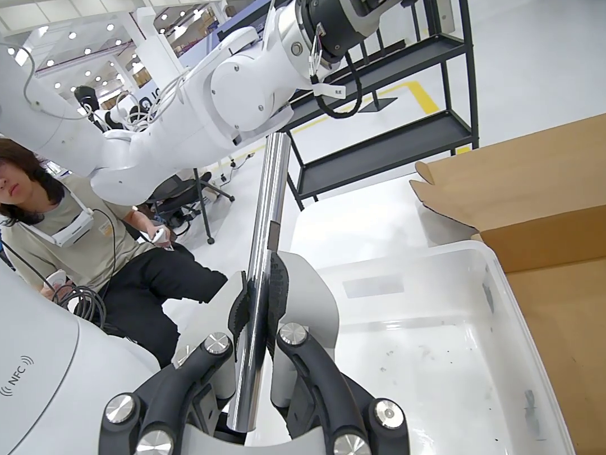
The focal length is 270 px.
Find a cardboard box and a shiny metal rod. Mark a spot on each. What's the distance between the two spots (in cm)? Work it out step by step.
Cardboard box: at (552, 200), depth ~ 25.7 cm
Shiny metal rod: at (253, 338), depth ~ 12.0 cm
Offset across the image ~ 32.2 cm
Depth offset = 25.7 - 12.0 = 13.7 cm
Straight-line distance = sqrt(offset across the image**2 + depth offset**2) = sqrt(32.2**2 + 13.7**2) = 35.0 cm
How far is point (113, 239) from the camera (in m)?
0.933
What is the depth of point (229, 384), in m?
0.092
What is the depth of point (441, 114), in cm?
123.7
